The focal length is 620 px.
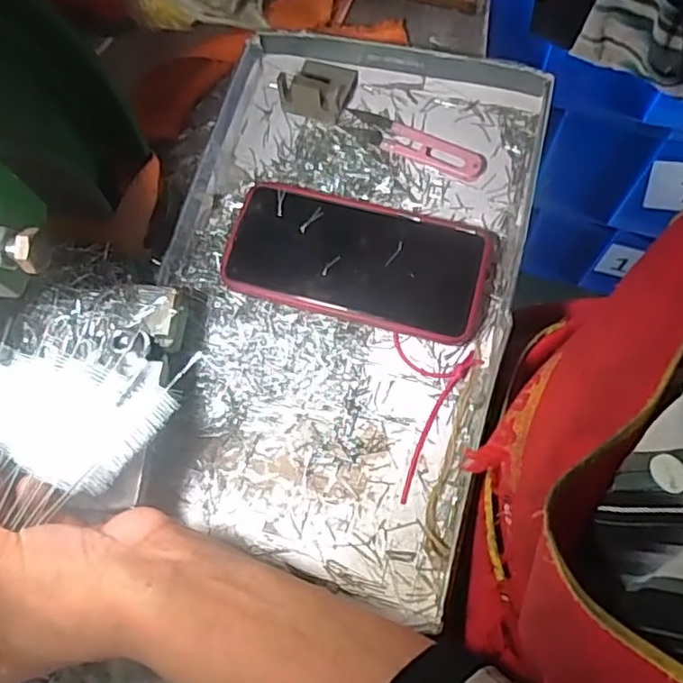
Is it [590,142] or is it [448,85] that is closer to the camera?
[448,85]

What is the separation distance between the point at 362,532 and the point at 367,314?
128 mm

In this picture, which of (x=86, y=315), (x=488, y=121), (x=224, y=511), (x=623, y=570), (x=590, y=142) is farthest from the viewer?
(x=590, y=142)

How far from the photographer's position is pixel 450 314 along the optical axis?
373 millimetres

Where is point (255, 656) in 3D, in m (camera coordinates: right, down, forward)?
(-0.033, 0.121, 0.239)

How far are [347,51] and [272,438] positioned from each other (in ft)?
0.891

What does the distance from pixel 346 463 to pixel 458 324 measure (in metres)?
0.106

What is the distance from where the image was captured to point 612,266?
1.008 meters

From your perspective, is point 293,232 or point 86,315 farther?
point 293,232

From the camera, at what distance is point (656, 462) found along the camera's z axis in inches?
8.01

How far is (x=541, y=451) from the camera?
28.5 centimetres

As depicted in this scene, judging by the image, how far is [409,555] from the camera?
1.149ft

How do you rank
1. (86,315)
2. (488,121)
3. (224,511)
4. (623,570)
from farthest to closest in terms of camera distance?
(488,121), (224,511), (86,315), (623,570)

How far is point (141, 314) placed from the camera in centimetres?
33.1

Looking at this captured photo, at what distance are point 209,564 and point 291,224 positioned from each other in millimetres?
218

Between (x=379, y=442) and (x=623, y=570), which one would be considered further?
(x=379, y=442)

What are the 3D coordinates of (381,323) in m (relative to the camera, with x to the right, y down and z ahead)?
(0.024, -0.011, 0.380)

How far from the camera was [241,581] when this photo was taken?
259 mm

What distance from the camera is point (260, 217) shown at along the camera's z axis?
0.399m

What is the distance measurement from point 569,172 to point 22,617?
75.8 centimetres

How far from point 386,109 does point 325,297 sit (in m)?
0.155

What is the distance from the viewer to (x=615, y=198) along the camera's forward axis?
81.0cm

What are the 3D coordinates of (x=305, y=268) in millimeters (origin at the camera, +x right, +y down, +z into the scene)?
(-23, -45, 390)
